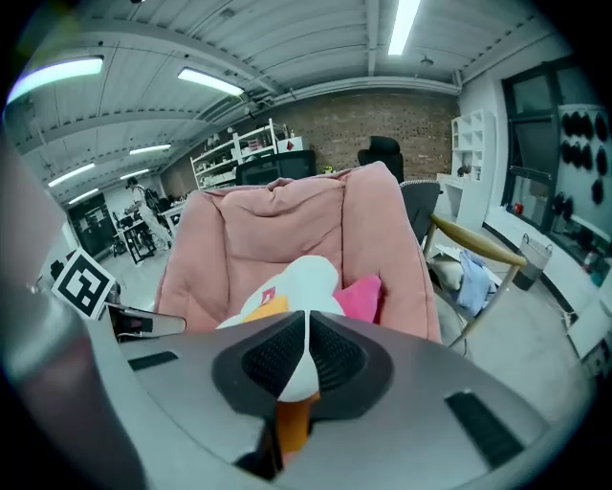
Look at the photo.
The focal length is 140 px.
Estimate depth: the spot at pixel (356,185). Measure in centimetres.
Answer: 34 centimetres
Is the spot at pixel (217,260) less than 20 centimetres out from the lens? Write 1 for yes and 0 for no.
Answer: 0
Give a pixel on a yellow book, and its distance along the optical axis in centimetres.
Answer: not visible
